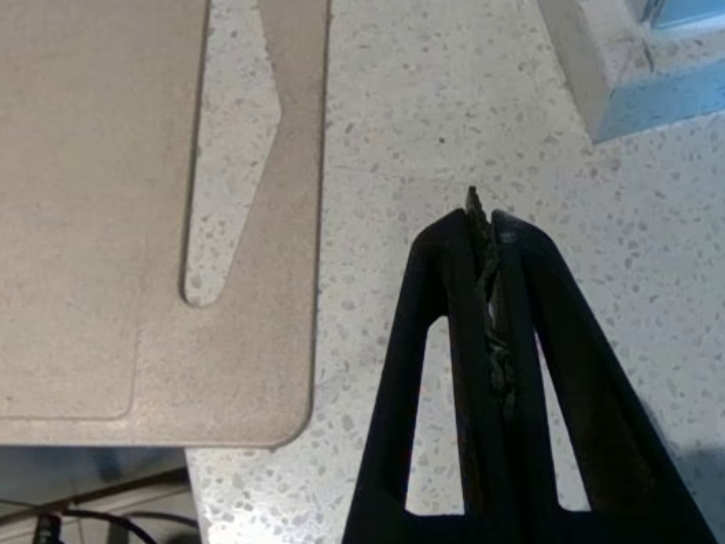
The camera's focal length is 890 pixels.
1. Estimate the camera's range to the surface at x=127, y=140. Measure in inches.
~13.7 inches
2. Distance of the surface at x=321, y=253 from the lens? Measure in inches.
~12.9 inches
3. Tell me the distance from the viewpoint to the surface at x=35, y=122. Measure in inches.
~13.9 inches
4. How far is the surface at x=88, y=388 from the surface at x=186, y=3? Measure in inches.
~6.4 inches
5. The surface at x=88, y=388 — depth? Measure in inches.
~12.3 inches
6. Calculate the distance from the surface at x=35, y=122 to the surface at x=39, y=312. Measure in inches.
~3.1 inches
